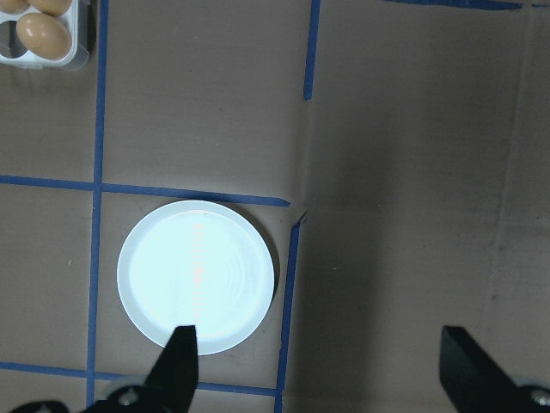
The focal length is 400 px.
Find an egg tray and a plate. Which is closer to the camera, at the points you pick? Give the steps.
Egg tray: pixel (73, 19), depth ≈ 42.7 cm
Plate: pixel (195, 266), depth ≈ 47.3 cm
Compare the depths: 42.7 < 47.3
Answer: egg tray
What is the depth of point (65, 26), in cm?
42.7
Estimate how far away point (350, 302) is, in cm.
47.7
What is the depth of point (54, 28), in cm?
41.5
